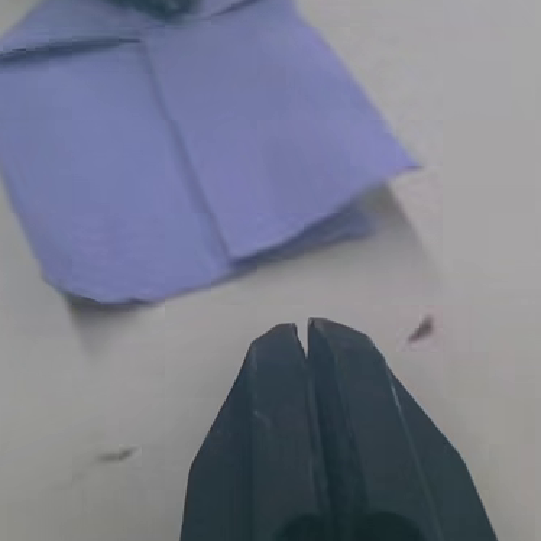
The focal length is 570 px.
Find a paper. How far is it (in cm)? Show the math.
Pixel: (181, 152)
Edges: (4, 178), (341, 65)
Size in pixels = sqrt((341 - 4)^2 + (178 - 65)^2) = 355 px
True size: about 8.8 cm
Distance from the camera = focal length * true size / size in pixels = 570 * 8.8 / 355 = 14.1 cm
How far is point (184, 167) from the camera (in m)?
0.130
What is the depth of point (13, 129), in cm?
12.8
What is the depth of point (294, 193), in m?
0.126
